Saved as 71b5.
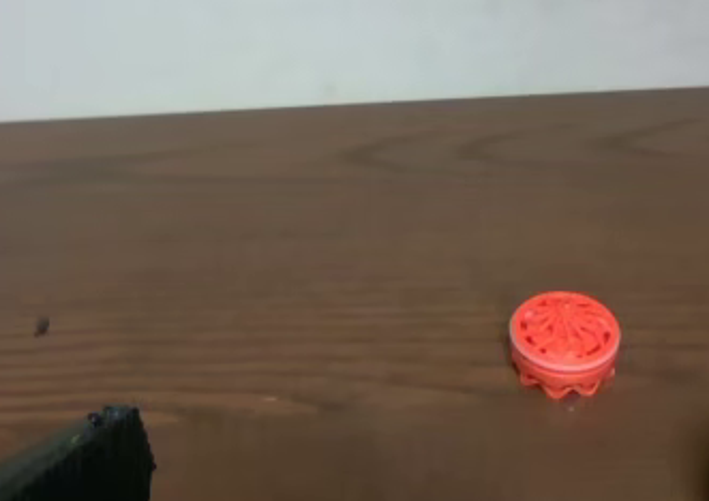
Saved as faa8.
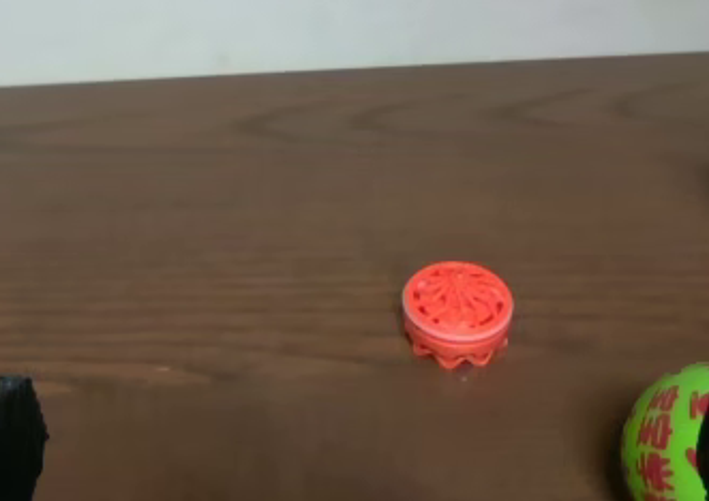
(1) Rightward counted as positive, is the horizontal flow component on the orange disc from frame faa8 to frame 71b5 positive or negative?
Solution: positive
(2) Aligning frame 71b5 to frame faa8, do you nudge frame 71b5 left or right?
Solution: left
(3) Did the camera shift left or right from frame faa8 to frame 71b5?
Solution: left
